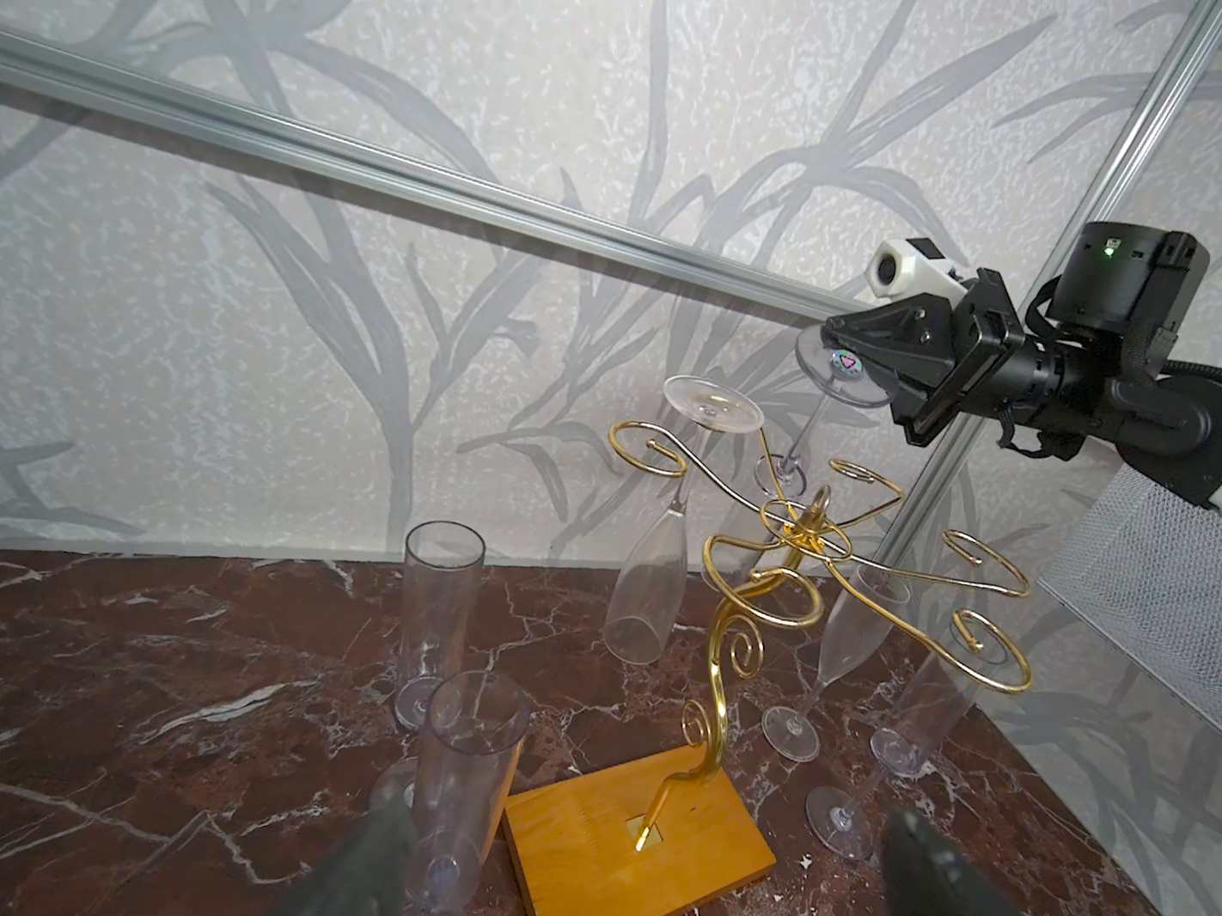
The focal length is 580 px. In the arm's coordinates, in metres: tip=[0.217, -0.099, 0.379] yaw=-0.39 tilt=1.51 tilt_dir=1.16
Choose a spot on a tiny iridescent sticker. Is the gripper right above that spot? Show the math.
Tiny iridescent sticker: at (846, 363)
Where the gripper would land: below the image
Offset right in the image ≈ 0.135 m
Offset up in the image ≈ 0.315 m
Image right, in the arm's axes = (cos(yaw), sin(yaw)) = (cos(-0.39), sin(-0.39)) = (0.925, -0.380)
Image up, in the arm's axes = (-sin(yaw), cos(yaw)) = (0.380, 0.925)
Move = offset right × image right + offset up × image up = 0.135 × (0.925, -0.380) + 0.315 × (0.380, 0.925) = (0.245, 0.240) m
New position = tip + move = (0.217, -0.099) + (0.245, 0.240) = (0.462, 0.141) m
Distance to move = √(0.245² + 0.240²) = 0.343 m
Lined up (within 0.02 m)? 0.343 ≥ 0.02, so no
